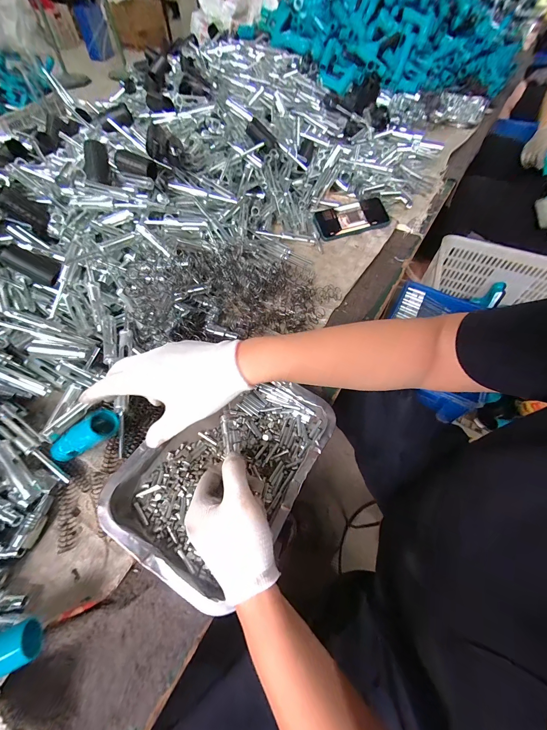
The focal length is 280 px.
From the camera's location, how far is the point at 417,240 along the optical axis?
0.61m

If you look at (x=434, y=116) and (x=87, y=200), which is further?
(x=434, y=116)

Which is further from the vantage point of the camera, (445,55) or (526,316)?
(445,55)

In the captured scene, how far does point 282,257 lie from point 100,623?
1.916 feet

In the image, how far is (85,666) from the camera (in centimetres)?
25.7

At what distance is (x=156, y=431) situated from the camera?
0.28m

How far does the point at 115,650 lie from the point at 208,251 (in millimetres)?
539

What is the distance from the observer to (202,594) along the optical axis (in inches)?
10.53

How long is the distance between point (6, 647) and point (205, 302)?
1.438 feet

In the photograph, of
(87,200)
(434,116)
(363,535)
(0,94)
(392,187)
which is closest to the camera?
(87,200)

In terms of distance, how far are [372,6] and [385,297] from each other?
3.875ft

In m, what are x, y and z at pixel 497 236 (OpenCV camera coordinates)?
(0.813, -0.467, 1.007)

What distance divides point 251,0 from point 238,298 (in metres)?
2.28

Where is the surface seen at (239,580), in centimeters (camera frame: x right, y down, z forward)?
(-2.8, 18.0, 23.1)

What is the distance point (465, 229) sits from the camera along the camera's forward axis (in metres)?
1.04

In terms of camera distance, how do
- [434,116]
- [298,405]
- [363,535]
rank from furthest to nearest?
[434,116]
[363,535]
[298,405]

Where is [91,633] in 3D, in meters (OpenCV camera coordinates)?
(-0.176, 0.260, 0.268)

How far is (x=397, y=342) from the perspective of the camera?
321 millimetres

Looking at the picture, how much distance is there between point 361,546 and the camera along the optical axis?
0.78 metres

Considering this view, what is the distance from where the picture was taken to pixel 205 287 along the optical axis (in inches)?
18.92

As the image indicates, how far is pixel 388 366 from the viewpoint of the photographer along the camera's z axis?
1.077 ft

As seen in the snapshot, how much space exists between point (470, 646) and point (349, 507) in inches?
27.58

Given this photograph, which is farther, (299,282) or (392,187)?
(392,187)
